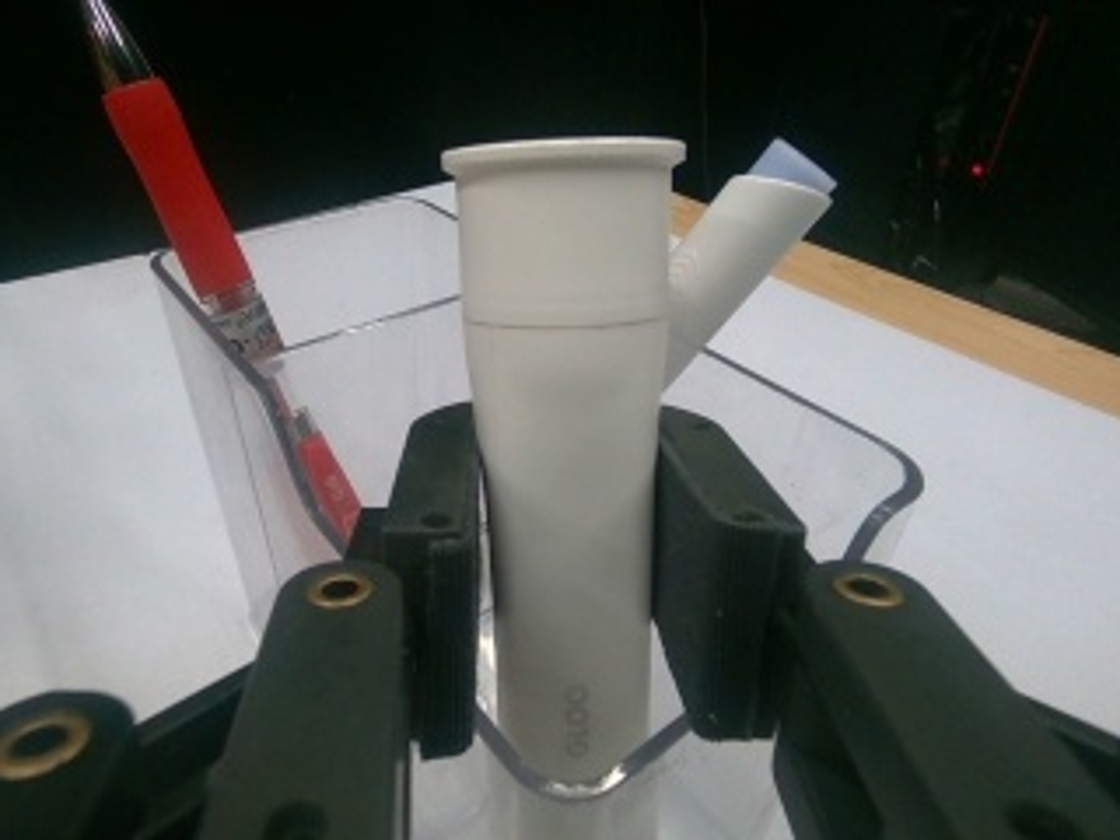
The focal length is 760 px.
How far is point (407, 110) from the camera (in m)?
1.10
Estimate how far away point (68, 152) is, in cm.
77.5
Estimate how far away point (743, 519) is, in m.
0.07
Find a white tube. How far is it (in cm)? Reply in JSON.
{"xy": [764, 208], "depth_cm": 10.0}
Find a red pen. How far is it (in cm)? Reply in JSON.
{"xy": [141, 110], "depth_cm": 13.2}
